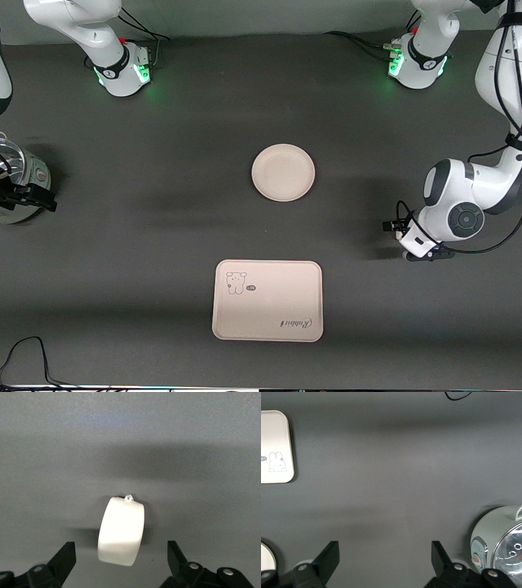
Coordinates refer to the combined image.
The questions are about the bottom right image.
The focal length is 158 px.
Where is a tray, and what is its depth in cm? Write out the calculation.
Pixel: (274, 445)
Edges: (277, 410), (277, 482)
Span in the image = 482 - 410 = 72 px
Actual span ≈ 22.6 cm
Distance from the camera = focal length * actual span / span in the image = 158 * 22.6 / 72 = 49.6 cm
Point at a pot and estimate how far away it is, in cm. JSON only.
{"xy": [501, 542], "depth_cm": 38.9}
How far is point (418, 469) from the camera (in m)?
0.506
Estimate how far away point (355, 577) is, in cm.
56.7
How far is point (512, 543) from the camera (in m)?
0.384
